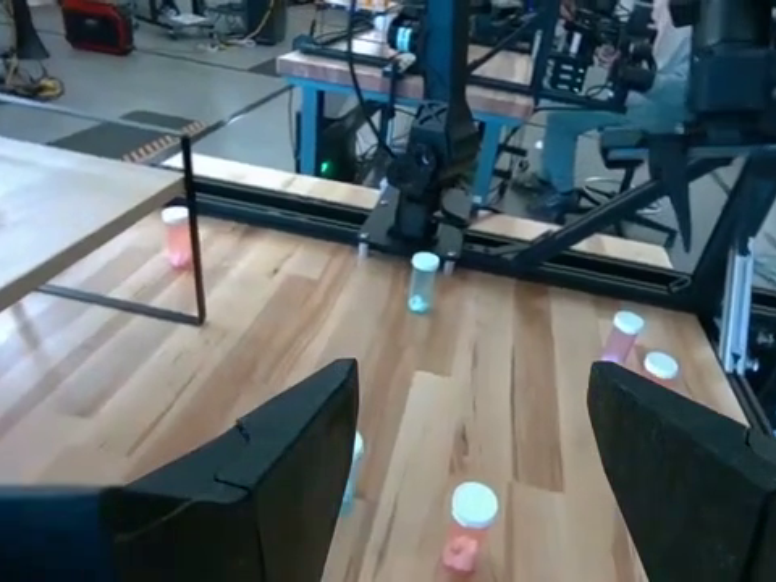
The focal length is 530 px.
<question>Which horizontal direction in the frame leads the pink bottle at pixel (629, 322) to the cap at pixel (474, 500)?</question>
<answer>left</answer>
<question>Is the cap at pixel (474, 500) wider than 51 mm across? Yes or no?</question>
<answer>No</answer>
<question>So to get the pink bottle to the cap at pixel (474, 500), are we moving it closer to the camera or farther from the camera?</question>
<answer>closer</answer>
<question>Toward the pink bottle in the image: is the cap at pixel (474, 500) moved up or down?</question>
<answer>up</answer>
